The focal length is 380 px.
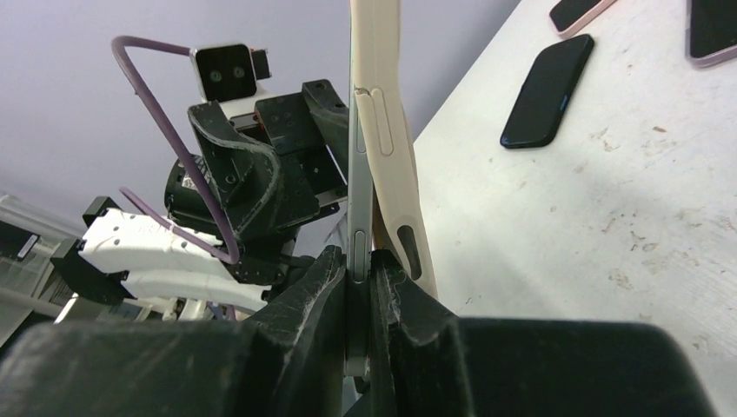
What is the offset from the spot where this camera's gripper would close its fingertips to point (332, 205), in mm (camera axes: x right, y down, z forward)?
(-21, -20, 128)

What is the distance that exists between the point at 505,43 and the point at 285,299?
2.108 ft

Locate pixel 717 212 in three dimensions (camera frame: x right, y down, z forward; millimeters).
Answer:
(246, 3, 261)

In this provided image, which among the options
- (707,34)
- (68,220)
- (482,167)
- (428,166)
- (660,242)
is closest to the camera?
(660,242)

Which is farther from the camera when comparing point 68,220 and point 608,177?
point 68,220

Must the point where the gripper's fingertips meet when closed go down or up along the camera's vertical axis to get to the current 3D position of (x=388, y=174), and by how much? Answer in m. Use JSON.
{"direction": "up", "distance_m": 0.028}

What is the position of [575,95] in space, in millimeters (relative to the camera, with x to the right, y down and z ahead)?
(239, -128, 426)

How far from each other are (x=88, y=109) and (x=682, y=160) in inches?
30.92

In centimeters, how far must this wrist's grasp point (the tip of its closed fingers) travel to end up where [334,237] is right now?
64.0

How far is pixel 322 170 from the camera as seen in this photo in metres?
0.29

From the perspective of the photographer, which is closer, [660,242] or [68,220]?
[660,242]

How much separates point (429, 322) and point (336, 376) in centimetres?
4.1

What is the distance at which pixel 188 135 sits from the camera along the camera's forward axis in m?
0.66

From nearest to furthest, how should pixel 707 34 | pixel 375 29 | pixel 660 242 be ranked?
1. pixel 375 29
2. pixel 660 242
3. pixel 707 34

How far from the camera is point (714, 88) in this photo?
303 millimetres

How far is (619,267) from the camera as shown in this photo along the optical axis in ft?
0.98

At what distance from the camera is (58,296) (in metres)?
2.52

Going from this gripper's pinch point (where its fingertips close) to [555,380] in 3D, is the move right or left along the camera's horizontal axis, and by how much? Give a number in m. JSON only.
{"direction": "right", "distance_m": 0.018}

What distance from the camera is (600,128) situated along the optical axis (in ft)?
1.24

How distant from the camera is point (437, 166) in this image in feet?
1.97

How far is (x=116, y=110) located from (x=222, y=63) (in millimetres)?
459

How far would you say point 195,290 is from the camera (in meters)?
0.45

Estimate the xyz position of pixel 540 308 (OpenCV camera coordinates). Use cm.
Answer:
(15.7, 9.1, 33.7)

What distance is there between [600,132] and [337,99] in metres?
0.27

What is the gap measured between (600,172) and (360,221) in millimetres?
328

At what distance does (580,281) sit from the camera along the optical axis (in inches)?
12.52

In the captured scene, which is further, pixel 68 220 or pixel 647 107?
pixel 68 220
